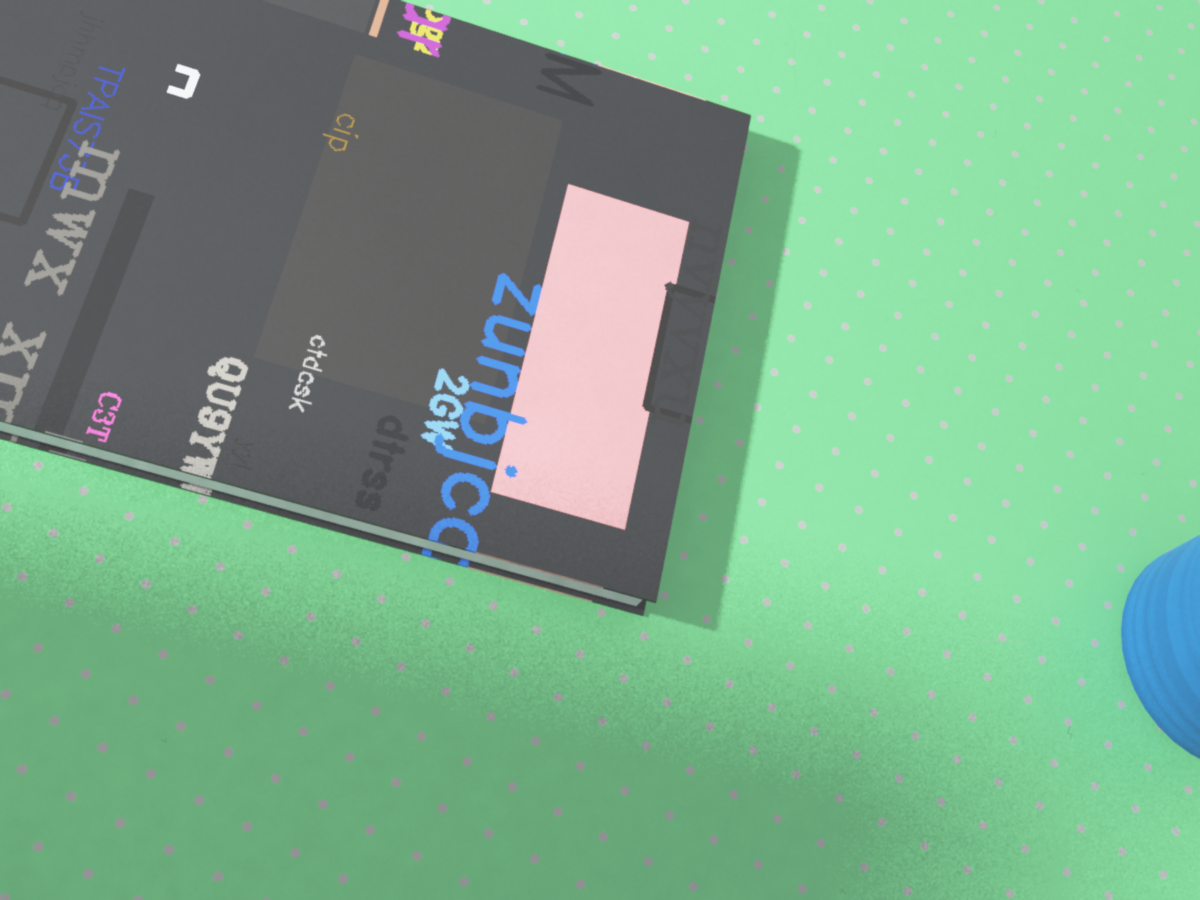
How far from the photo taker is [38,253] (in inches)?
12.50

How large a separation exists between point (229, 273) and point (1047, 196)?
212 millimetres

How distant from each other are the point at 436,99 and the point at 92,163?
78mm

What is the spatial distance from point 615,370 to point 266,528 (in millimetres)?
83

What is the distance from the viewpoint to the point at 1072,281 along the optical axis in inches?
15.51

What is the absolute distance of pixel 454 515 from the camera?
31.8 cm

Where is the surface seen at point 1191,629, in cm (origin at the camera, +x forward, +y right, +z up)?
(33.2, 12.8, -3.9)

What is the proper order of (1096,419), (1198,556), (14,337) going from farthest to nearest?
(1096,419) > (1198,556) > (14,337)

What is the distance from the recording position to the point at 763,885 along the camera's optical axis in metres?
0.317

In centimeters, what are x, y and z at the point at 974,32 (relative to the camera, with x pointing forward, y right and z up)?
(41.8, 10.2, 11.3)

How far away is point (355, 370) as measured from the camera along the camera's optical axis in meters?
0.325

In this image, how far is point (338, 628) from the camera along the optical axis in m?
0.315

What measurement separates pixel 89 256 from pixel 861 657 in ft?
0.613

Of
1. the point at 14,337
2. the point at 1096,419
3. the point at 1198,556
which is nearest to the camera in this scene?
the point at 14,337

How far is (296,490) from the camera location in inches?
12.29

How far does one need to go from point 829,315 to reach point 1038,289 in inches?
2.33

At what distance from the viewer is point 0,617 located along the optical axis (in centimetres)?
30.0

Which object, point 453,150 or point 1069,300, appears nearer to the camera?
point 453,150

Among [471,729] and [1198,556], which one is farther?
[1198,556]

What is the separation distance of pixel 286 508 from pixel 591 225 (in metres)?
0.095

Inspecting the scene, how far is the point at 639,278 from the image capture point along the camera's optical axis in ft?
1.149

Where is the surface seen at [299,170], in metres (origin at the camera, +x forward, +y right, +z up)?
(0.339, -0.066, 0.062)
